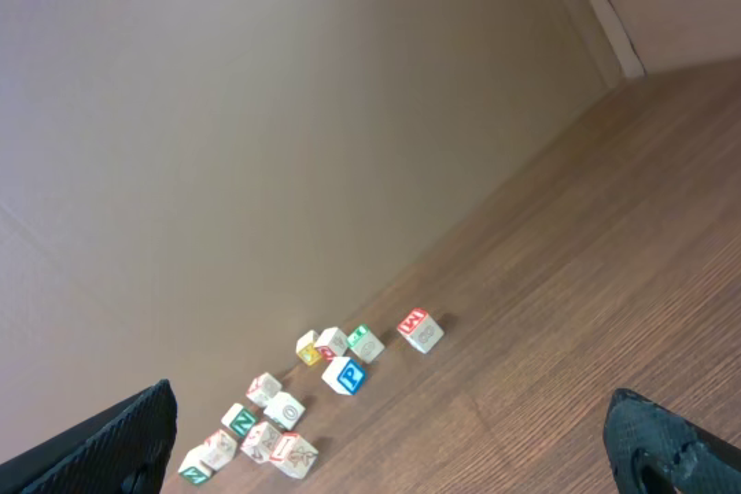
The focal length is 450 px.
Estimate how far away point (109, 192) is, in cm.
52.8
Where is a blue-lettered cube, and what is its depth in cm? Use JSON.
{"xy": [345, 372], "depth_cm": 48.9}
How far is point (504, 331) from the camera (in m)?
0.41
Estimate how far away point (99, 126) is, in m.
0.51
